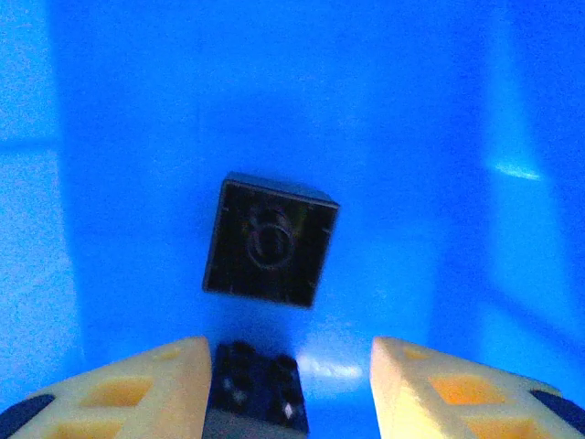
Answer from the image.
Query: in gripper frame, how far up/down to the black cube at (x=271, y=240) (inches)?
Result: up: 0.9in
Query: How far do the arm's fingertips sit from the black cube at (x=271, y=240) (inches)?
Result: approx 1.2in
